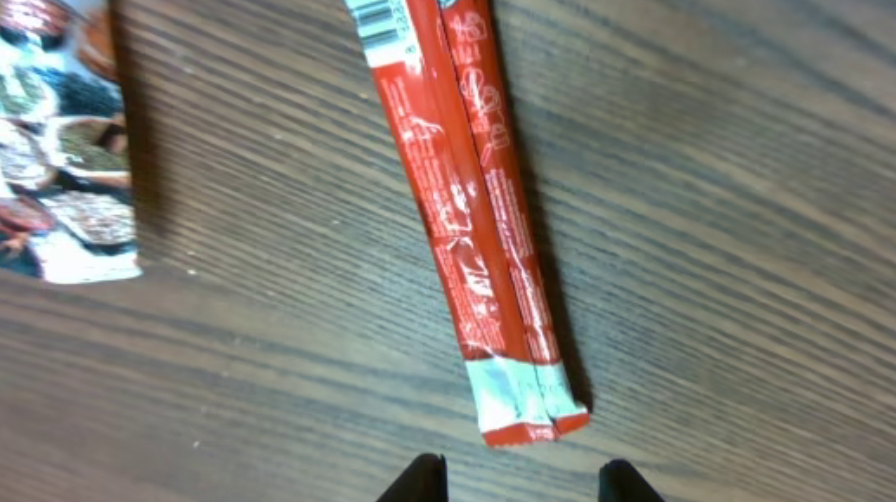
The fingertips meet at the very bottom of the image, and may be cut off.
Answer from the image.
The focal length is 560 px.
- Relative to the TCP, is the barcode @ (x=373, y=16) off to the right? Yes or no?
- No
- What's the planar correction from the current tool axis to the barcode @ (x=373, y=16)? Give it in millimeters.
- In gripper coordinates, pointing the fingers straight at the barcode @ (x=373, y=16) calls for a shift of 34 mm left and 73 mm up.
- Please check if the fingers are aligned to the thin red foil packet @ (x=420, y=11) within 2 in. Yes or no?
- No
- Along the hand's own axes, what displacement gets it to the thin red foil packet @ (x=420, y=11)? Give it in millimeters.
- It's 23 mm left, 74 mm up and 60 mm forward.
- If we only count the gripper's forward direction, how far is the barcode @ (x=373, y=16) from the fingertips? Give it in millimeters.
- Close to 61 mm.
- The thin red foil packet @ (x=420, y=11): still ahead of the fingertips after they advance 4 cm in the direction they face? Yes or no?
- Yes
